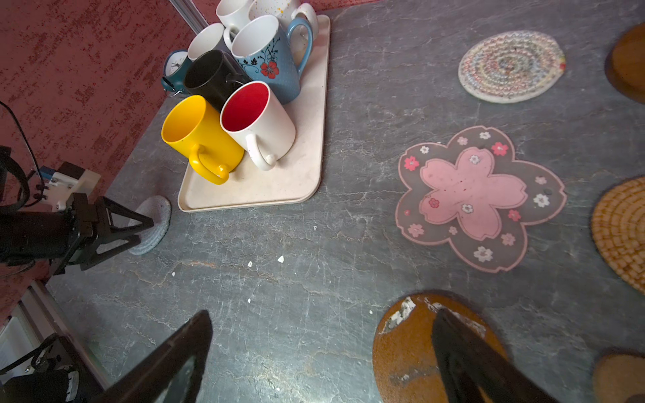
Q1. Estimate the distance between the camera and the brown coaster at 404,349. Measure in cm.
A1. 20.7 centimetres

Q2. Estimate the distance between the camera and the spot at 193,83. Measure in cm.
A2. 37.4 centimetres

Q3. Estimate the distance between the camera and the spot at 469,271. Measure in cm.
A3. 21.9 centimetres

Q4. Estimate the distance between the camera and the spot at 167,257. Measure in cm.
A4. 37.4 centimetres

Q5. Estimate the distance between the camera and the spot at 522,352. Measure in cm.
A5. 18.6 centimetres

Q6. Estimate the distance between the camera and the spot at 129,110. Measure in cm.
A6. 58.4 centimetres

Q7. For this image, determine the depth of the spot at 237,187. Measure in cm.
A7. 37.3 centimetres

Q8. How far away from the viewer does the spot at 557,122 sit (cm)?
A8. 24.0 centimetres

